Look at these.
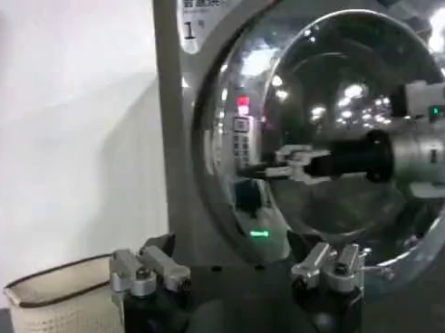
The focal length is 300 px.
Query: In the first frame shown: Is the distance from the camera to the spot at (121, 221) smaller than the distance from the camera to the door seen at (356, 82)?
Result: No.
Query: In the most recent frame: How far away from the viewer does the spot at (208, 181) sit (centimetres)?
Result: 56.3 cm.
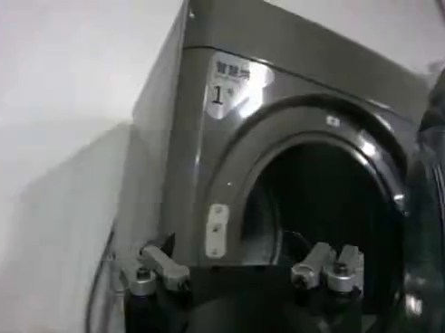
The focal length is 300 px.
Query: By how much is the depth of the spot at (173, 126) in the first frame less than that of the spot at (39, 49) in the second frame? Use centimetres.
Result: 61.2 cm.
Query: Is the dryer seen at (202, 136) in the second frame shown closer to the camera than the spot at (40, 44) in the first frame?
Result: Yes.
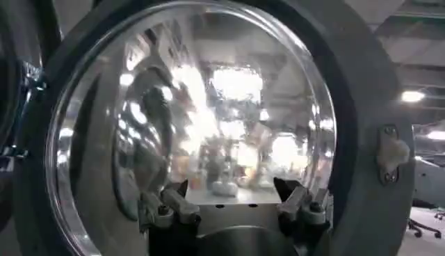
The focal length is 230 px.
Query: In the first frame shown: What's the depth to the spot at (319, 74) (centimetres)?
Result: 51.9 cm.
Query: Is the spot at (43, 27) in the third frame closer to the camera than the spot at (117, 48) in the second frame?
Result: Yes.
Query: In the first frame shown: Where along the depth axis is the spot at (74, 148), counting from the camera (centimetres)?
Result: 128.7 cm.
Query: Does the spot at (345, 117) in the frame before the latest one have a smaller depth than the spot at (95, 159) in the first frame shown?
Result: Yes.
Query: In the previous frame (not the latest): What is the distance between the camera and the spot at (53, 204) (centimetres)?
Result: 108.7 cm.
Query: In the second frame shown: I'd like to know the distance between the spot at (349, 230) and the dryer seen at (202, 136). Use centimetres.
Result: 42.9 cm.
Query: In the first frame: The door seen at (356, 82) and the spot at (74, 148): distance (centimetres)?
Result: 116.1 cm.
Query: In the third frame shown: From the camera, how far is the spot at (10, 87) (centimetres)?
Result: 36.4 cm.
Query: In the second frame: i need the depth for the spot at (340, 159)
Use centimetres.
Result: 67.3 cm.
